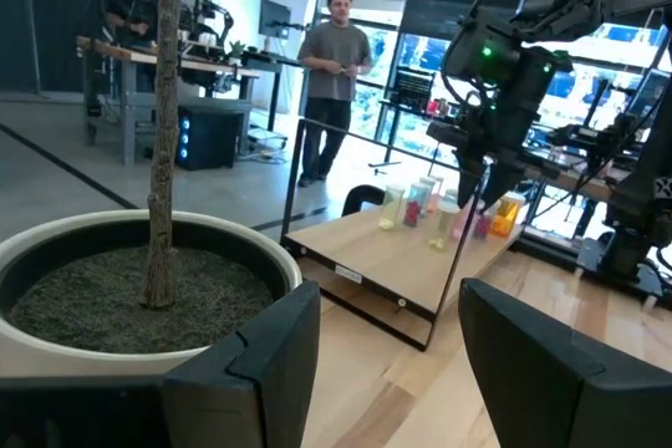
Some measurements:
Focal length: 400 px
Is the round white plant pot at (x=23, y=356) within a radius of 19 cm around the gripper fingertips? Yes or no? Yes.
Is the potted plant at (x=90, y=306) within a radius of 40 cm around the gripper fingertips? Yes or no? Yes.
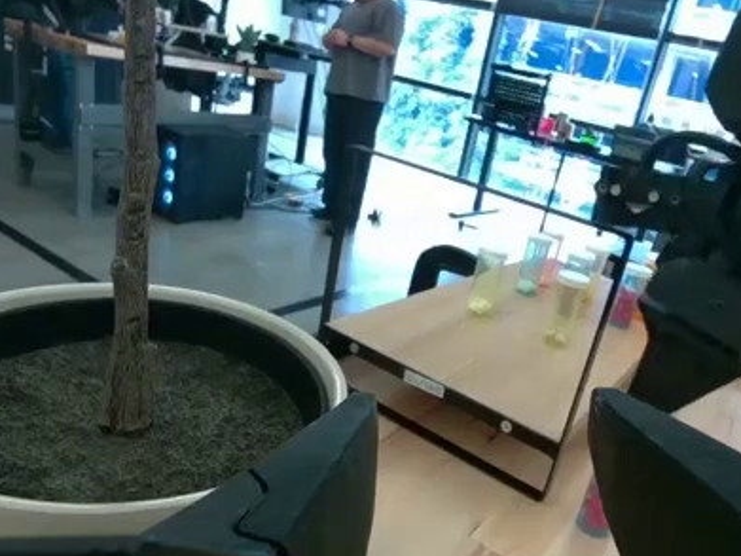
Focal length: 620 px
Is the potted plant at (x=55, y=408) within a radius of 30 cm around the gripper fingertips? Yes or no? Yes.
